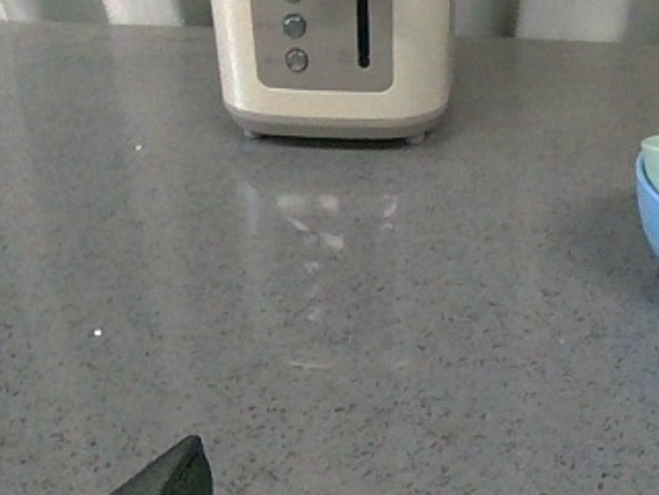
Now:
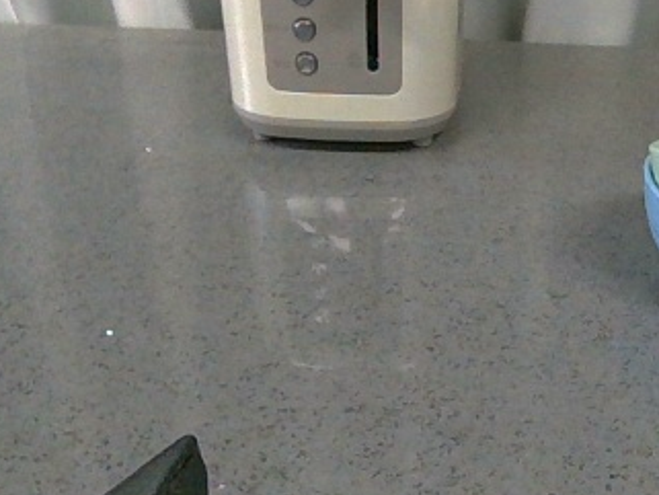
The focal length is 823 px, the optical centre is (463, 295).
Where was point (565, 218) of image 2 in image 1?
[558, 215]
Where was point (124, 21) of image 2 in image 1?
[114, 18]
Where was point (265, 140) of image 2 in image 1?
[256, 138]
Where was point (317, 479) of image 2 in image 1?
[306, 480]
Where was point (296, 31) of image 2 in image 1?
[286, 28]
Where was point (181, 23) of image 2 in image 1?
[171, 20]
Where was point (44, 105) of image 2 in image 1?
[33, 103]
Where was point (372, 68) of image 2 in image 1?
[363, 65]
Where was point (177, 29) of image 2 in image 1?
[167, 26]
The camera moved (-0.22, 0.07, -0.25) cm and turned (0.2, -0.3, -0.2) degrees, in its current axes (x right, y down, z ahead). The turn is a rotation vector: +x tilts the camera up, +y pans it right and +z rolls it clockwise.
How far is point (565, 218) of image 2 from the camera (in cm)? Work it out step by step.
In image 1: (558, 215)
Lens distortion: small
Corrected for the turn = (558, 215) rotated by (-0.2, 0.3, 0.2) degrees = (563, 218)
Disparity in x = 563 − 565 = -2 px, too small to triangulate
Estimated depth ≈ 47.9 cm
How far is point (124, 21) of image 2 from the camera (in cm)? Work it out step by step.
In image 1: (114, 18)
Lens distortion: small
Corrected for the turn = (114, 18) rotated by (-0.2, 0.3, 0.2) degrees = (120, 21)
Disparity in x = 120 − 124 = -4 px, too small to triangulate
Estimated depth ≈ 77.6 cm
